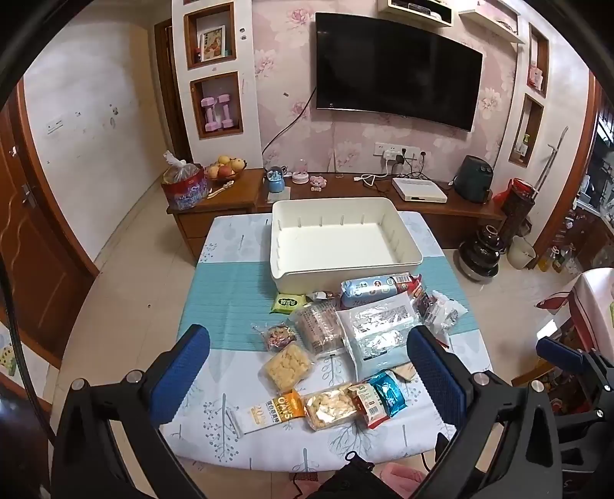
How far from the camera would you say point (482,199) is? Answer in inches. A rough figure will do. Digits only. 52
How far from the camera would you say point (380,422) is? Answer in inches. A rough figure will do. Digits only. 12
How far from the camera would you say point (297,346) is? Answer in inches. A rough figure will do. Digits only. 15
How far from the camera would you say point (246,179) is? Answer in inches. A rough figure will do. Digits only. 49
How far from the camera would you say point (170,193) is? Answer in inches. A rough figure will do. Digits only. 39
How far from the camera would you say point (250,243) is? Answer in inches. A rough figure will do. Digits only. 24
